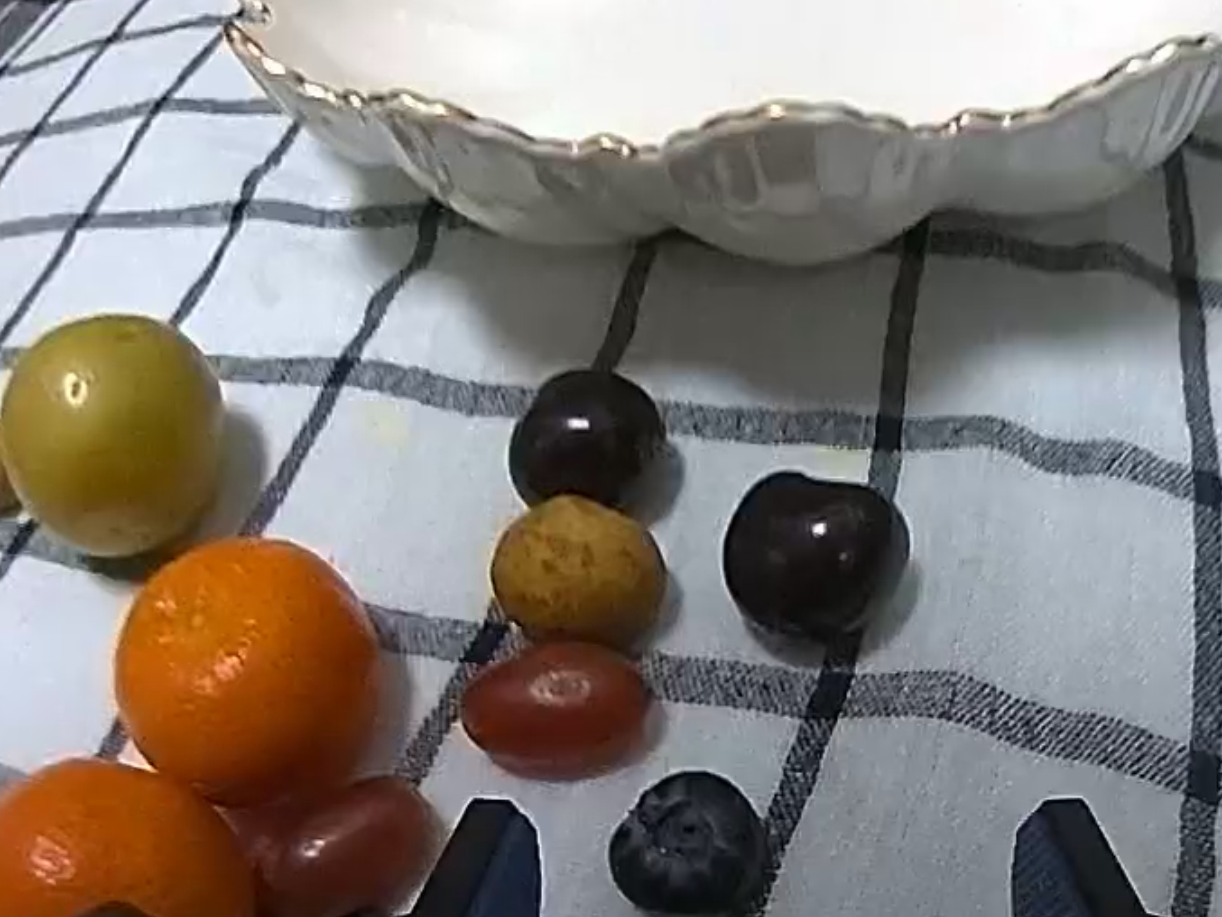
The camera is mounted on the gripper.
**Trimming the picture strip by strip from its top, does the tan round fruit @ x=576, y=569 survive longer than the blueberry?**
no

**With y measured upward from the image's bottom edge, is the y of the blueberry less than the y of the tan round fruit @ x=576, y=569?**
yes

